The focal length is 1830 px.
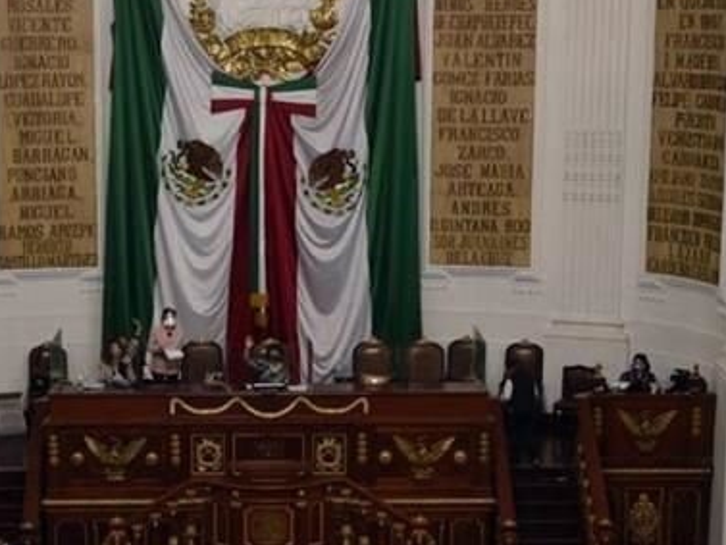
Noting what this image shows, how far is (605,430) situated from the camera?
2086cm

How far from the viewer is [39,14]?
74.8 feet

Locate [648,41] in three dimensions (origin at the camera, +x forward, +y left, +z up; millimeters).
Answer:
(22277, -3403, 2756)

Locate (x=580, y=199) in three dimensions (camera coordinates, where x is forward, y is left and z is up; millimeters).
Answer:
(22916, -2692, 900)

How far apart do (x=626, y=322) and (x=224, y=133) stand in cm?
556

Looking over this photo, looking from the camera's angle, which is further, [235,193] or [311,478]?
[235,193]

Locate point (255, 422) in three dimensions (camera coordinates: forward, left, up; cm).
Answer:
(1983, 117, -164)

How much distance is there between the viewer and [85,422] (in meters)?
19.7

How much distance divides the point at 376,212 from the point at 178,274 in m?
2.63

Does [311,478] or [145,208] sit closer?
[311,478]

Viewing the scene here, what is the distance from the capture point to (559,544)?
20.3 metres

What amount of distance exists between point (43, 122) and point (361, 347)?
5.17m

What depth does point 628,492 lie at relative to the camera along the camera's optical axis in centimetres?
2088

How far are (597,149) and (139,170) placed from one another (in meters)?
5.70

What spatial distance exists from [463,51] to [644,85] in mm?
2319

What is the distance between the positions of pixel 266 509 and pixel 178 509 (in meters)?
1.20

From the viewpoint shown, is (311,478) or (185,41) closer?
(311,478)

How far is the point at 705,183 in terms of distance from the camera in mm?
21420

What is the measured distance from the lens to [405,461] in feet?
65.7

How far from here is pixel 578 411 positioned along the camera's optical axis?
2075 cm

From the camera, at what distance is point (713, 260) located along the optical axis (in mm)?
21435
